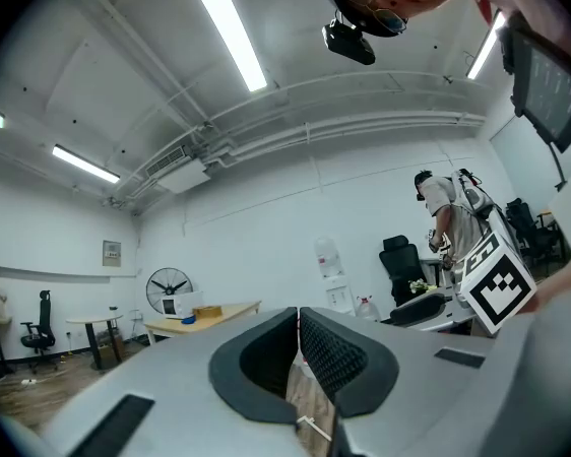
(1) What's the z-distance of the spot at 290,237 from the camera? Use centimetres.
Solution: It's about 216.0 cm away.
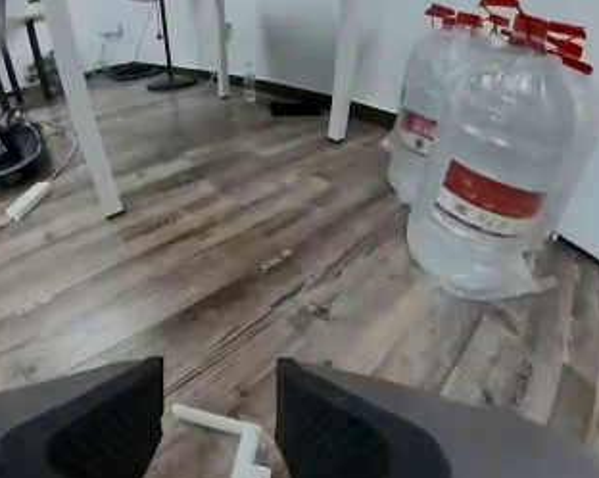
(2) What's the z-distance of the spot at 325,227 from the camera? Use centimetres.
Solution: It's about 71.8 cm away.
